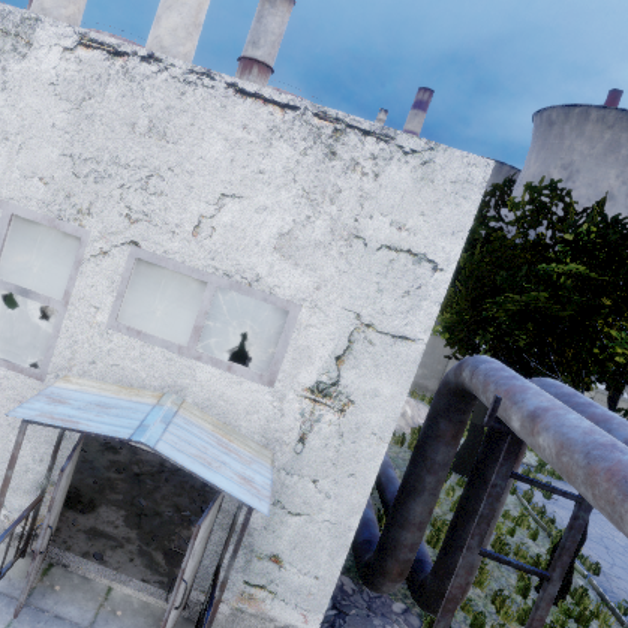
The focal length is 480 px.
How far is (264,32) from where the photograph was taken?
6658 cm

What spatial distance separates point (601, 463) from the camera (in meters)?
4.48

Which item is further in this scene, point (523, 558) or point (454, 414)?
point (523, 558)

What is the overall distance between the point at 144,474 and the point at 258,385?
16.5 ft

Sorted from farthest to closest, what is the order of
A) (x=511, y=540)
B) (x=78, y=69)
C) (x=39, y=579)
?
(x=511, y=540) > (x=39, y=579) > (x=78, y=69)

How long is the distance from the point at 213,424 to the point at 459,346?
348 inches

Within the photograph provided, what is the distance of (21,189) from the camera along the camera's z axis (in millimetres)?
6584

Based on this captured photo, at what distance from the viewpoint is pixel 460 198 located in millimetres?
6904

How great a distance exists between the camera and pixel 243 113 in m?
6.54

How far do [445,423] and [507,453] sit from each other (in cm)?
172

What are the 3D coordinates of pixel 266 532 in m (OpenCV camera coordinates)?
(-0.78, 3.25, 7.71)

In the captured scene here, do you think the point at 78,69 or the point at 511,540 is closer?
the point at 78,69

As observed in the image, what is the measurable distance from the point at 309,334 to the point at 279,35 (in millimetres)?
74379

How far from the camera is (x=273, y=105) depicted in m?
6.54

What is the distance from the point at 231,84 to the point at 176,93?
0.82 meters

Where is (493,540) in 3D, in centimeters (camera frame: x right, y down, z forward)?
(452, 572, 1404)

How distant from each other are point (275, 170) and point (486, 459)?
5.53 meters

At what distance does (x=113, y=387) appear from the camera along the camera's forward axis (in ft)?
22.9

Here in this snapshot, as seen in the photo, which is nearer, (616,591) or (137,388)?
(137,388)

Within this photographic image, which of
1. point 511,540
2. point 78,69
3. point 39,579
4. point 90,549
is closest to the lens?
point 78,69

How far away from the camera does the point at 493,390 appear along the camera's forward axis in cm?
645

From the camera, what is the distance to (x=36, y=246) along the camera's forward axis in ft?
48.2

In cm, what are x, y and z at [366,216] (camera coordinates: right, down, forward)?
(73, -142, 689)
